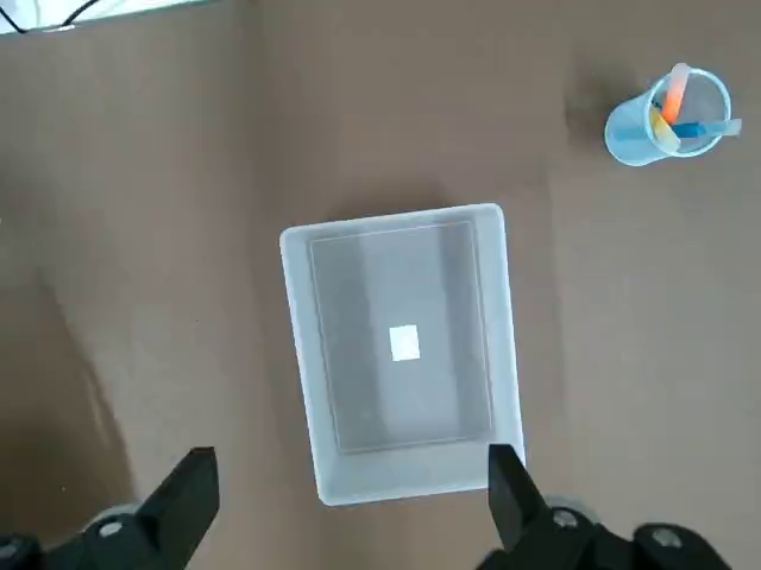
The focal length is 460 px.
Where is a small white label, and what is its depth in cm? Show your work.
Location: (406, 349)
Endpoints: (402, 325), (406, 358)
Span in the image = √((406 − 402)² + (358 − 325)²) = 33 px
True span ≈ 4.4 cm
Distance = focal length × true span / span in the image = 460 × 4.4 / 33 = 61.3 cm
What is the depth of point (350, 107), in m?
0.569
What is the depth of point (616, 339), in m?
0.600
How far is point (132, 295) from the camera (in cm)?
60.1
